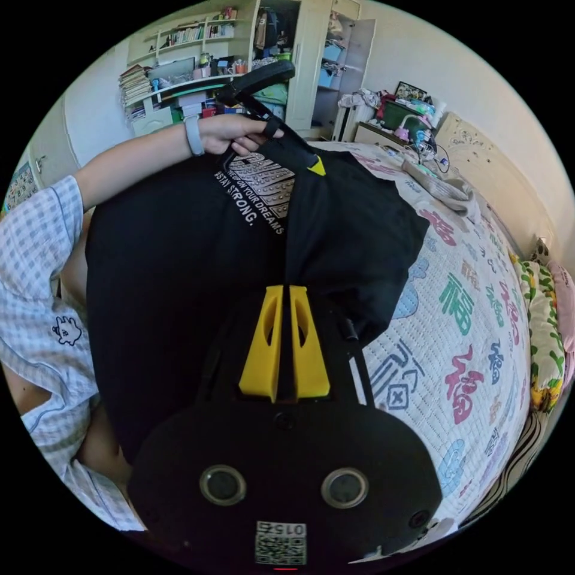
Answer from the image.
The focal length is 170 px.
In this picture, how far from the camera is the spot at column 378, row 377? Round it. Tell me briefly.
The distance from the camera to the spot at column 378, row 377 is 6 in.
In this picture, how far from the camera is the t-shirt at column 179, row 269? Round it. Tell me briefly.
The distance from the camera to the t-shirt at column 179, row 269 is 7 in.
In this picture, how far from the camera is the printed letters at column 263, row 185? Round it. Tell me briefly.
The distance from the camera to the printed letters at column 263, row 185 is 11 in.
